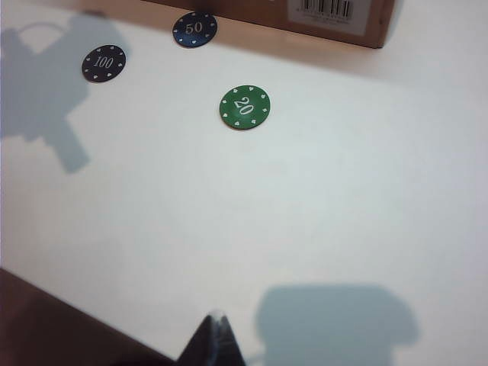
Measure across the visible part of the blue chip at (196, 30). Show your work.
Real size ≈ 3.9 cm
Edges: (173, 30), (216, 30)
Size in the image = 216 - 173 = 43 px
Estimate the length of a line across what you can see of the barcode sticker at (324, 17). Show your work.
Real size ≈ 6.0 cm
Edges: (289, 17), (367, 17)
Size in the image = 367 - 289 = 78 px
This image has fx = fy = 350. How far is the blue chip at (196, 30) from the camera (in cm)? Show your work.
Depth = focal length × real size / size in the image = 350 × 3.9 / 43 = 31.7 cm
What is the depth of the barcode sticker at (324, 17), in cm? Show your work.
Depth = focal length × real size / size in the image = 350 × 6.0 / 78 = 26.9 cm
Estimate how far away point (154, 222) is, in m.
0.237
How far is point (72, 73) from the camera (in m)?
0.302
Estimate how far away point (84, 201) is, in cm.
25.1
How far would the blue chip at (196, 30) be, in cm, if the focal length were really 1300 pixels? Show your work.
Depth = focal length × real size / size in the image = 1300 × 3.9 / 43 = 117.9 cm
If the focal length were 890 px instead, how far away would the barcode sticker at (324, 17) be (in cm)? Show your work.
Depth = focal length × real size / size in the image = 890 × 6.0 / 78 = 68.5 cm
